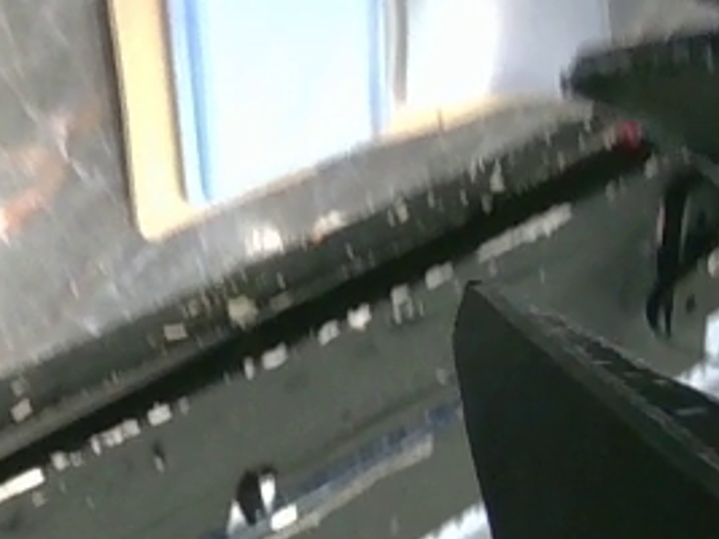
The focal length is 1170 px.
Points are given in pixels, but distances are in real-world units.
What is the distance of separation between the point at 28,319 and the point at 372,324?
126mm

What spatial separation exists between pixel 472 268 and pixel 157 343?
0.12 meters

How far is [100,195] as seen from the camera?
0.961ft

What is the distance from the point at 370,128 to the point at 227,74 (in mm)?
56

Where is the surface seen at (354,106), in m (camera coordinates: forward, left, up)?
(0.325, 0.003, 0.045)

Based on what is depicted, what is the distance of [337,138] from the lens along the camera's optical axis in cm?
32.6

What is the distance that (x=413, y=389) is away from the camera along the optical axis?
1.357 feet

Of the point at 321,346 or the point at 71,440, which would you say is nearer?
the point at 71,440

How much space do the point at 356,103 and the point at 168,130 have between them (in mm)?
59

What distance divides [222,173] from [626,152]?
0.20 metres

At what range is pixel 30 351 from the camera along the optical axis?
301 mm

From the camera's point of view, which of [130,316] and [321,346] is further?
[321,346]

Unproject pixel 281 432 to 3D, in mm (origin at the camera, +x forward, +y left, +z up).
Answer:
(378, 26, -51)

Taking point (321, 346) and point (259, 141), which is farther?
point (321, 346)

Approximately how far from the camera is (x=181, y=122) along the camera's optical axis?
29.1 centimetres

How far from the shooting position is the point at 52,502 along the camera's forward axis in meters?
0.33

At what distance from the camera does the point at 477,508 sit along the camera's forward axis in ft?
1.55

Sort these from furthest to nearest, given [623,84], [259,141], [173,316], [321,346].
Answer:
[321,346] → [173,316] → [259,141] → [623,84]

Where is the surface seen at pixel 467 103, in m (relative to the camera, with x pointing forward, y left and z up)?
(0.356, -0.030, 0.050)

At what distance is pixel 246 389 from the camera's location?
36.0cm

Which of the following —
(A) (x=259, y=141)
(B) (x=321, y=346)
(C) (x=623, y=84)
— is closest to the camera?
(C) (x=623, y=84)

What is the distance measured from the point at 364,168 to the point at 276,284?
1.74 inches

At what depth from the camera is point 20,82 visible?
0.26m
